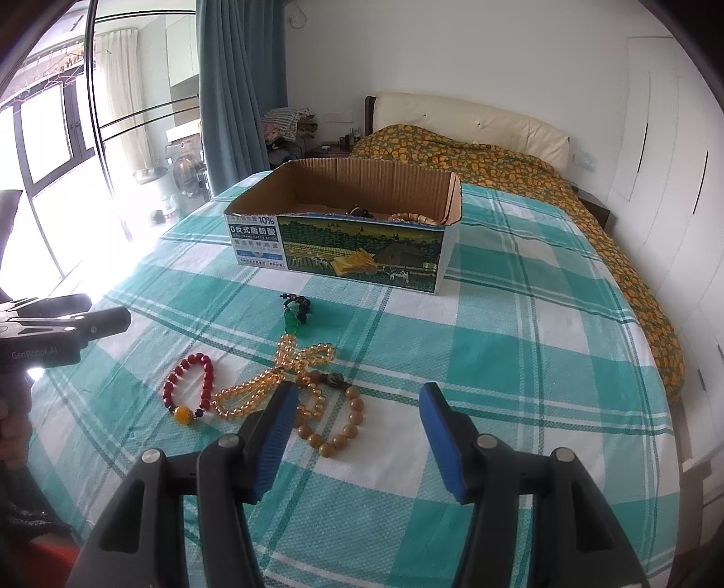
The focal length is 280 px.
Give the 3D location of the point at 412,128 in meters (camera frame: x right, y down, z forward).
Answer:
(0.406, -1.372, 1.705)

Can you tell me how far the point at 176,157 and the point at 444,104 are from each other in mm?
2389

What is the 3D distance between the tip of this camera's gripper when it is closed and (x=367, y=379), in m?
0.109

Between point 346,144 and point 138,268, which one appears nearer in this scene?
point 138,268

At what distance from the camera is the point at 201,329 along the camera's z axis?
0.917 ft

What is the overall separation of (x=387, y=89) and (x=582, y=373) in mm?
2442

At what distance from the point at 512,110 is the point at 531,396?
2.394 metres

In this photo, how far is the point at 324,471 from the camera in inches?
7.03

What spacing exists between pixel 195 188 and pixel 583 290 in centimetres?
262.0

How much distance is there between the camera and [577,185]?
5.617 feet

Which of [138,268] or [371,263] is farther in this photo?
[138,268]

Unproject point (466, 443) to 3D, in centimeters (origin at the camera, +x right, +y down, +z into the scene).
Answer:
(3.3, 4.0, 7.4)

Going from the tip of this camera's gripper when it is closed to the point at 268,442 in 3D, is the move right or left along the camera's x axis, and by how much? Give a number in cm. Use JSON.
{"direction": "left", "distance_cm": 2.8}

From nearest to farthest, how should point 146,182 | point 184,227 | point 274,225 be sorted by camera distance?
point 274,225
point 184,227
point 146,182

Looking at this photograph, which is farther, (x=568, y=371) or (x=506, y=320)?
(x=506, y=320)

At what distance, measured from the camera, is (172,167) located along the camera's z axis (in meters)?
1.965

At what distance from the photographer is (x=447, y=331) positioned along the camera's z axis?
27.2 cm

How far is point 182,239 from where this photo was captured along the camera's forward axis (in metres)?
0.437

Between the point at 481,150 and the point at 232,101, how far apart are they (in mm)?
1751

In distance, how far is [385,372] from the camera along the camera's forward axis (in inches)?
9.42

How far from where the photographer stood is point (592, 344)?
24.4cm

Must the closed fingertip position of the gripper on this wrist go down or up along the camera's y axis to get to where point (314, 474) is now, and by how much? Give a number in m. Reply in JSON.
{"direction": "down", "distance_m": 0.081}

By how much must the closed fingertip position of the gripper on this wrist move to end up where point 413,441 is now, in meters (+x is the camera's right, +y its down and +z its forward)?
(0.042, 0.061, 0.065)

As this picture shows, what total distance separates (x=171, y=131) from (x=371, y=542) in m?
3.107

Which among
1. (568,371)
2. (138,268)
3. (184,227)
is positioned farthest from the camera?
(184,227)

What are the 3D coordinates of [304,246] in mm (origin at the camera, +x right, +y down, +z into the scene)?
(-61, -78, 313)

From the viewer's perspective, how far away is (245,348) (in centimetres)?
26.1
